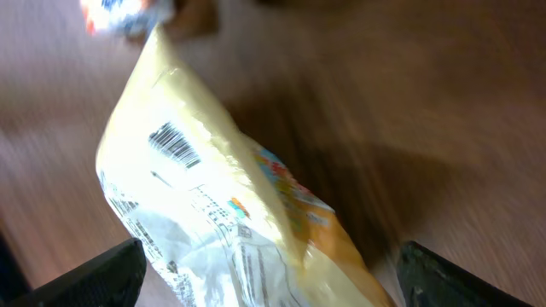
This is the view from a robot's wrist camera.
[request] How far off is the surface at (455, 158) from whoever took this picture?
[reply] It's 13.7 cm away.
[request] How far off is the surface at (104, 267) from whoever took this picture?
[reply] It's 7.3 cm away.
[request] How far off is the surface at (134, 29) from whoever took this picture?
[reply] It's 16.4 cm away.
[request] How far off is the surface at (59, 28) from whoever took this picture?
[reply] It's 20.5 cm away.
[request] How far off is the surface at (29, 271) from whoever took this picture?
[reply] It's 27.5 cm away.
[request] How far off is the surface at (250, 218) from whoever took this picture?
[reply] It's 11.6 cm away.
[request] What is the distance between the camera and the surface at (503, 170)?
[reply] 13.2 cm, roughly.
